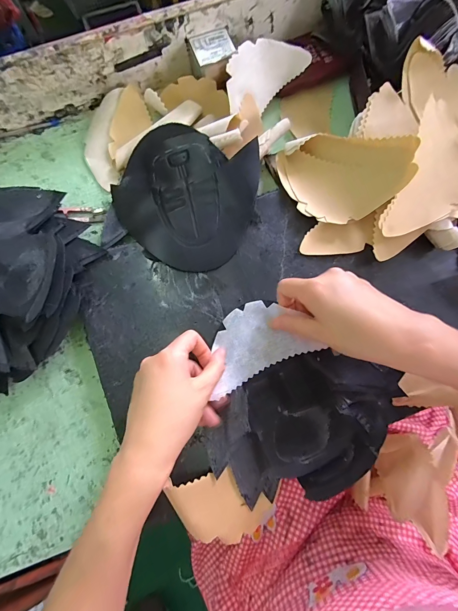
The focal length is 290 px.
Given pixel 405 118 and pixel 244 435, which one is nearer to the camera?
pixel 244 435

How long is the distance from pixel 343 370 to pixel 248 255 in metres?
0.164

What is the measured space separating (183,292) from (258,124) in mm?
250

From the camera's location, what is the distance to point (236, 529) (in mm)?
291

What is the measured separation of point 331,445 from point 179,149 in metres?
0.374

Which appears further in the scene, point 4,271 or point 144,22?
point 144,22

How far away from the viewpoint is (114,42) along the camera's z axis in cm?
34.7

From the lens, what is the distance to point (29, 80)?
1.158 ft

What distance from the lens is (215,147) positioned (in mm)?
356

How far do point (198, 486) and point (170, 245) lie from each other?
260 mm

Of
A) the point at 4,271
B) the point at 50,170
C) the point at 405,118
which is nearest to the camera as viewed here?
the point at 4,271

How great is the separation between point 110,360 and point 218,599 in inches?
12.85

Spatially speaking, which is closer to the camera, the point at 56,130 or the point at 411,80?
the point at 411,80

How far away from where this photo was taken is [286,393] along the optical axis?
30.4cm

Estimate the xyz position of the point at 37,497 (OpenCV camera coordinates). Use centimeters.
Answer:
(-20.9, 20.9, 31.9)

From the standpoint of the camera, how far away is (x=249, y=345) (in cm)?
31.7

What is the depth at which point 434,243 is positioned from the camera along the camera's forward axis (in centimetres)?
33.6

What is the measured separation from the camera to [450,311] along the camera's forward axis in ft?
1.107

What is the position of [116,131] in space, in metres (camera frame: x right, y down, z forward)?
(-0.151, -0.232, 0.389)

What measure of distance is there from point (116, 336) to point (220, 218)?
0.601 feet

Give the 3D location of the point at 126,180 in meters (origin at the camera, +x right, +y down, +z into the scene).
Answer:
(-0.133, -0.162, 0.378)

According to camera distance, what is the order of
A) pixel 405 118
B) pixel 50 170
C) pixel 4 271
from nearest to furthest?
pixel 4 271 < pixel 405 118 < pixel 50 170

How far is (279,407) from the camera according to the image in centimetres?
29.9
